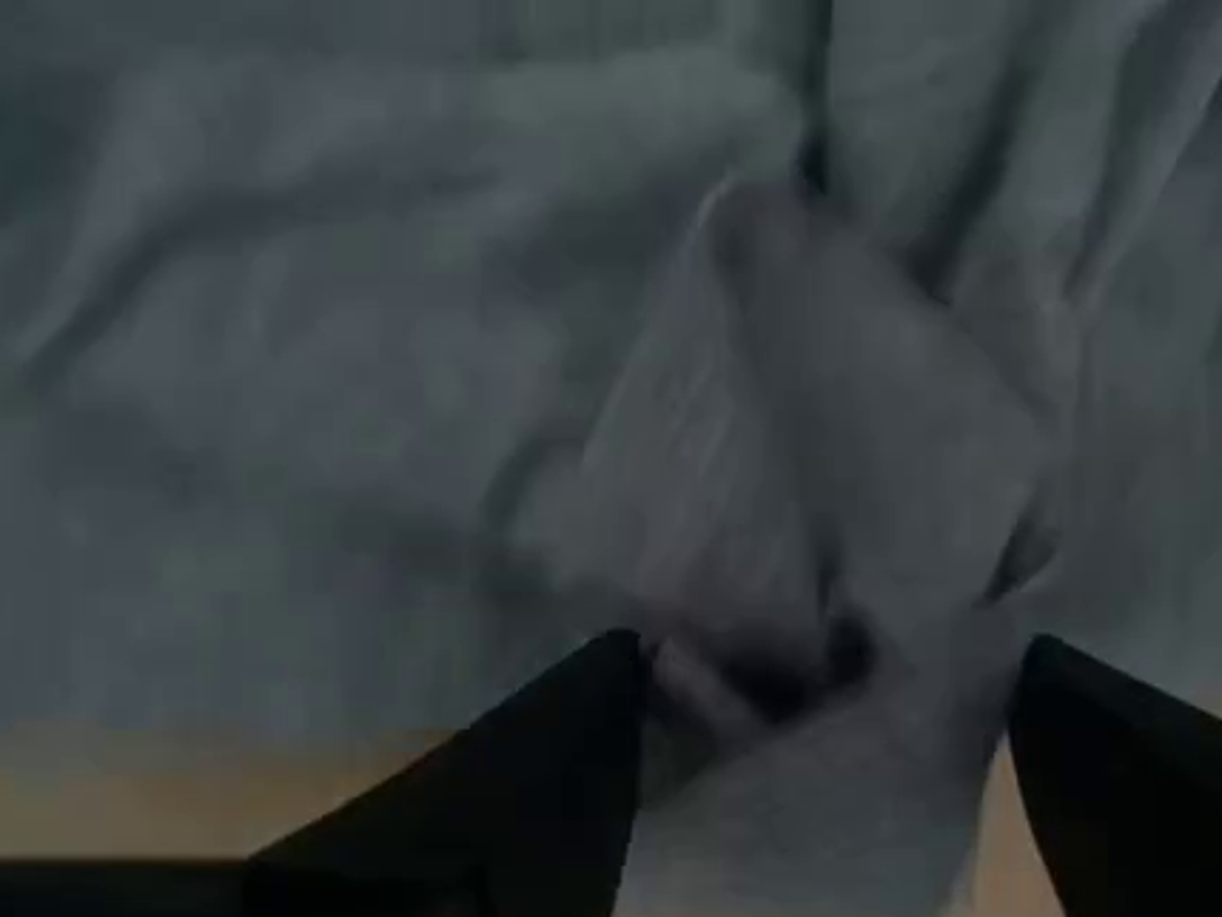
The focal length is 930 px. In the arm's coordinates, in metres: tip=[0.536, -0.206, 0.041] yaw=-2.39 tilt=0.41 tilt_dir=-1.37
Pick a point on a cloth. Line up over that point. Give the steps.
Cloth: pixel (813, 570)
Spot straight below the gripper: (813, 670)
Gap right in the image ~ 0.000 m
Gap up in the image ~ 0.012 m
Image right, in the arm's axes = (cos(yaw), sin(yaw)) = (cos(-2.39), sin(-2.39)) = (-0.731, -0.683)
Image up, in the arm's axes = (-sin(yaw), cos(yaw)) = (0.683, -0.731)
Move = gap right * image right + gap up * image up = 0.000 * (-0.731, -0.683) + 0.012 * (0.683, -0.731) = (0.008, -0.009) m
New position = tip + move = (0.536, -0.206) + (0.008, -0.009) = (0.544, -0.215) m
Length of the move = sqrt(0.008**2 + (-0.009)**2) = 0.012 m
Lined up to begin with (within 0.02 m)? 0.012 < 0.02, so yes
